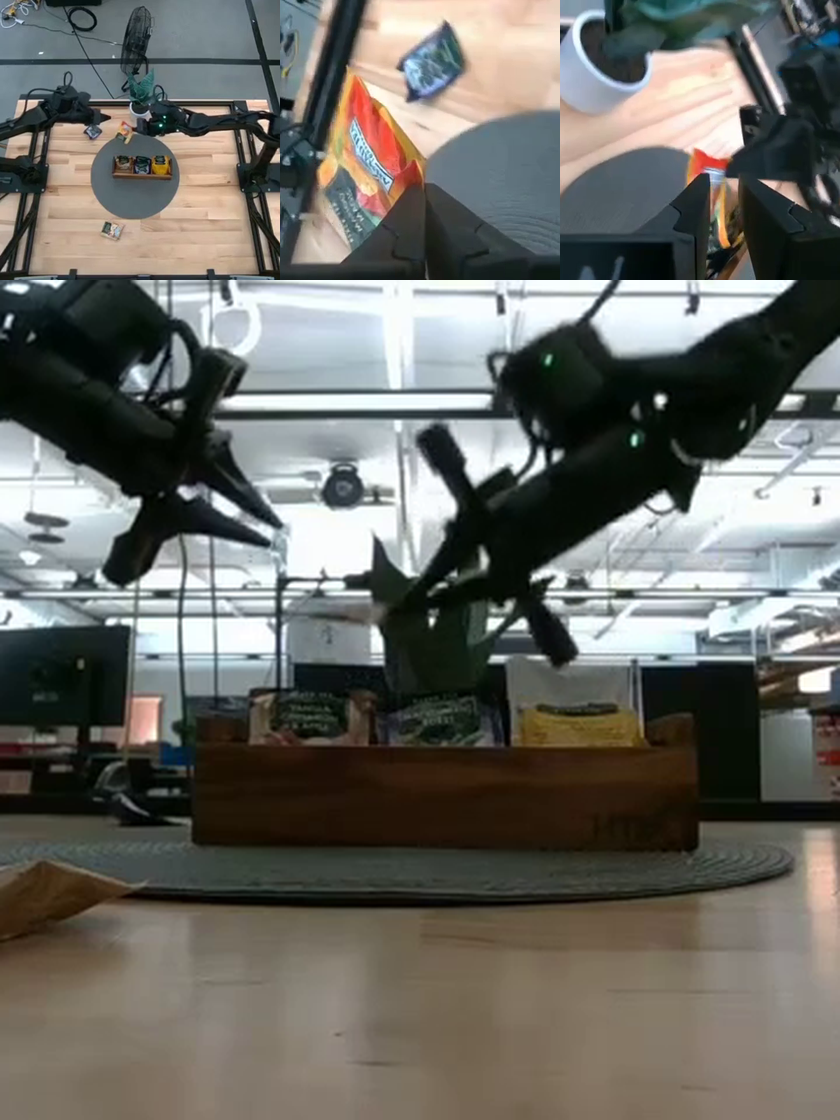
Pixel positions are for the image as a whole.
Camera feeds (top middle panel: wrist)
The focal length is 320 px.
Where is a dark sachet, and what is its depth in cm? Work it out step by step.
Location: (431, 59)
Edges: (407, 87), (459, 43)
Apparent size = √((459 - 407)² + (87 - 43)²) = 68 px
Physical size ≈ 6.9 cm
Depth = focal length · physical size / apparent size = 320 · 6.9 / 68 = 32.5 cm
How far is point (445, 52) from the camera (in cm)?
32.1
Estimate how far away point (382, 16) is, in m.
0.436
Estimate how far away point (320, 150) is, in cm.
50.8
